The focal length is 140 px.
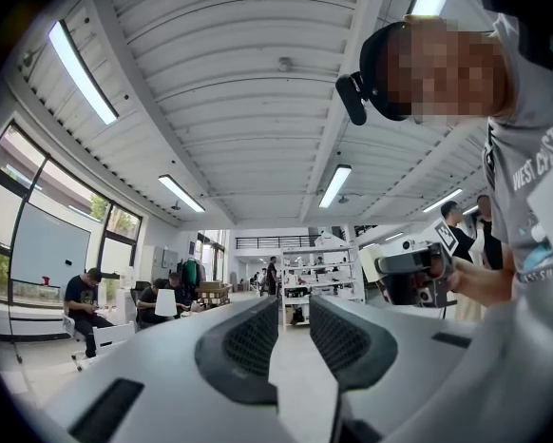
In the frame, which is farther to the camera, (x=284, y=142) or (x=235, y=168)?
(x=235, y=168)

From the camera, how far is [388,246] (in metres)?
4.838

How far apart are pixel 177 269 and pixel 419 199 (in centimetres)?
682.2

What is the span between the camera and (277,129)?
1.586 m

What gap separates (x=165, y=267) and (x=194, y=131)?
3140 mm

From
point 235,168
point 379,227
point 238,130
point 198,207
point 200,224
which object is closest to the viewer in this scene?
point 238,130

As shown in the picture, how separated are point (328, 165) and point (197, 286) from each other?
476.2 cm

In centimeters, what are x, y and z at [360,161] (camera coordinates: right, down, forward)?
(132.7, -98.5, 198.5)

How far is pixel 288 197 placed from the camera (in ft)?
10.131

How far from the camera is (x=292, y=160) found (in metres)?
2.072

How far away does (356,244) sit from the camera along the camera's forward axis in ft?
11.271

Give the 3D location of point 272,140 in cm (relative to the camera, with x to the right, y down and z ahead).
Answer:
(-6.7, -105.5, 173.3)

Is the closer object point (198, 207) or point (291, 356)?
point (291, 356)

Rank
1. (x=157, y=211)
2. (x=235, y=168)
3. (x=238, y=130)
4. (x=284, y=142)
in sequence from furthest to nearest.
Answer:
(x=157, y=211), (x=235, y=168), (x=284, y=142), (x=238, y=130)

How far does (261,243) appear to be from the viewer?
529.2 centimetres

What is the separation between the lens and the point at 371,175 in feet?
7.516

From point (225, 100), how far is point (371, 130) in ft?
5.739

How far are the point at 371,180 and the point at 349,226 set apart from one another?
1.831 m

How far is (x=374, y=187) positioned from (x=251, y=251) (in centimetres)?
437.6

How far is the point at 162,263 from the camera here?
290.1 cm

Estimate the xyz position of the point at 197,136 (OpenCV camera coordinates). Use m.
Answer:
(-1.027, -1.090, 1.592)

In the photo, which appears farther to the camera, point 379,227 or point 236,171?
point 379,227

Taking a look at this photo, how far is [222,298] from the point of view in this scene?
4101 millimetres
